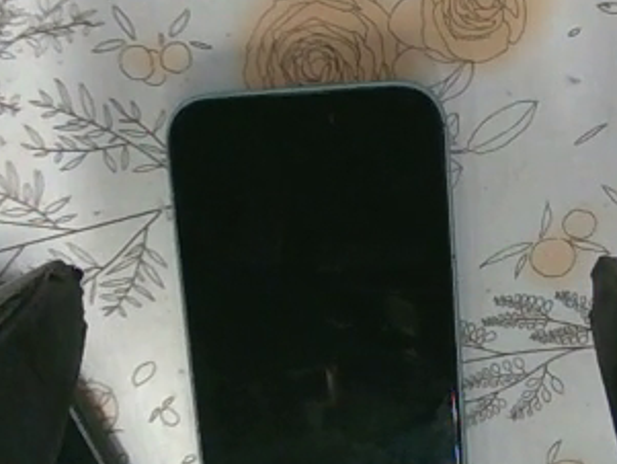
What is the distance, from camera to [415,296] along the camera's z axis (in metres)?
0.226

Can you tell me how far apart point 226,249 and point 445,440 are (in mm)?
76

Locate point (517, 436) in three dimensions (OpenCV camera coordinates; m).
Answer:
(0.056, 0.055, 0.240)

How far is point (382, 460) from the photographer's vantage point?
238 millimetres

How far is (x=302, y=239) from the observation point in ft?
0.744

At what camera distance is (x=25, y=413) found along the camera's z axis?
126 millimetres

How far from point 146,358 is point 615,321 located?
0.146m

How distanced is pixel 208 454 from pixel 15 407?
127mm

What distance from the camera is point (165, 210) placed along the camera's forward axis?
23.8 centimetres

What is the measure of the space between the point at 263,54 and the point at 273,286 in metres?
0.060

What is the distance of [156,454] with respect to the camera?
0.253m

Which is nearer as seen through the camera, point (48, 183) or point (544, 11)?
point (544, 11)

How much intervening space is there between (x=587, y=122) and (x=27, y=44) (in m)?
0.147

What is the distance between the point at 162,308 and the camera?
0.244 meters

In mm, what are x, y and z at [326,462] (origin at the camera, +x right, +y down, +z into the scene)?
(5, 61, 240)

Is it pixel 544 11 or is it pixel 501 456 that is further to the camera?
pixel 501 456

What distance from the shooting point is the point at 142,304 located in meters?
0.244

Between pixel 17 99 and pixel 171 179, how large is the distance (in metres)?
0.048

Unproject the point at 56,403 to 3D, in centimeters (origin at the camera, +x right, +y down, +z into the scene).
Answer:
(-3.8, 2.6, 13.9)

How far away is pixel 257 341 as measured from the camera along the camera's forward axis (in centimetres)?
23.5
